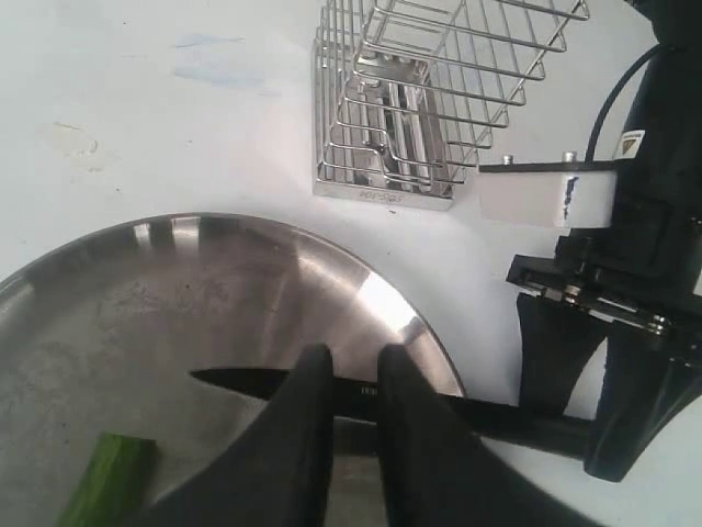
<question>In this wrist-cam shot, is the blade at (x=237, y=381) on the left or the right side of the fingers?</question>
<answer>left</answer>
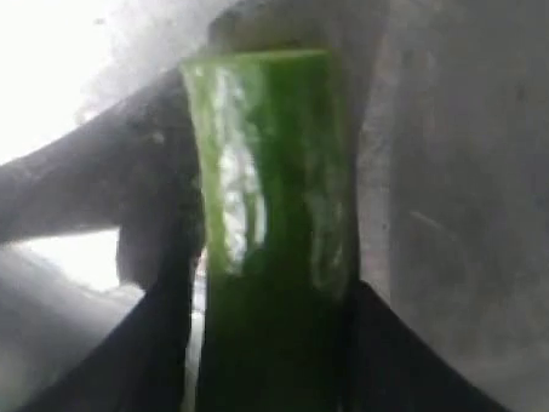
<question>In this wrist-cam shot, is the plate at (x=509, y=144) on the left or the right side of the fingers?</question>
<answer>right</answer>
